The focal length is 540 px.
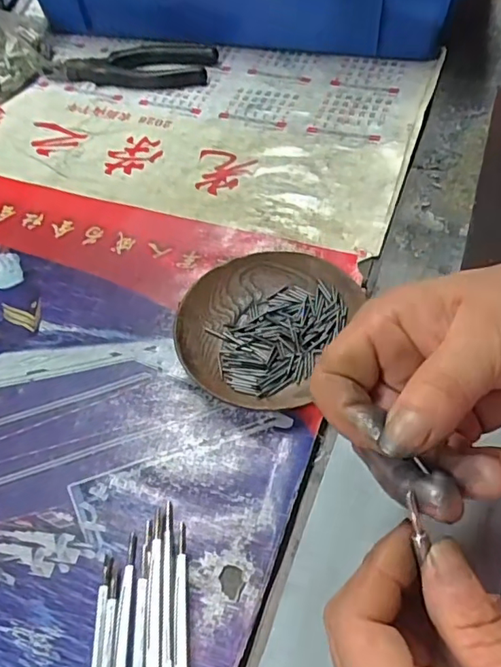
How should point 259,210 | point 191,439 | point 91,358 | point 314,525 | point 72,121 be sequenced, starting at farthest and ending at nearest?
point 72,121 → point 259,210 → point 91,358 → point 191,439 → point 314,525

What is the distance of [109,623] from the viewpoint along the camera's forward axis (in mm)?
256

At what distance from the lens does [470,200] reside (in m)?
0.413

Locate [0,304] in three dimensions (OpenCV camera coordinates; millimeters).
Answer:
(-175, -20, 378)

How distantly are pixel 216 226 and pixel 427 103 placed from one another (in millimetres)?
220

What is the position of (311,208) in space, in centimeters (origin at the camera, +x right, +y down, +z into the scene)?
(4.6, -9.4, 41.3)

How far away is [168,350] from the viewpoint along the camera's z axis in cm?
34.7

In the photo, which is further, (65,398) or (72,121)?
(72,121)

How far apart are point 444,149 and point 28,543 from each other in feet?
1.345

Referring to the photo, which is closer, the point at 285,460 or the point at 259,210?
the point at 285,460

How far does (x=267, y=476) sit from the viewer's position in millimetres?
296

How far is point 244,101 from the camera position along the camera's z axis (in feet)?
1.621

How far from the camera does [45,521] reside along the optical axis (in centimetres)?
29.1

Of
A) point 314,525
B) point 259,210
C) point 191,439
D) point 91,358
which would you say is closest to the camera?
point 314,525

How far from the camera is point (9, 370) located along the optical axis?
1.143 feet

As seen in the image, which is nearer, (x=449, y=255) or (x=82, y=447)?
(x=82, y=447)

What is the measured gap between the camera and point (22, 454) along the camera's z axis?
1.032 feet

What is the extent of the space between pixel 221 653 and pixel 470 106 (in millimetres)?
451

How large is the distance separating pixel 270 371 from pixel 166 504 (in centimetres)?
9.7

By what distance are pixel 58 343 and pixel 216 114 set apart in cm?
26.0

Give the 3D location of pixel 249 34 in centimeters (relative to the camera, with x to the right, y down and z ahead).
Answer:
(-0.1, -29.2, 54.0)

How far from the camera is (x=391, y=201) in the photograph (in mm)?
405

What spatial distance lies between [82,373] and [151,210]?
0.486 feet
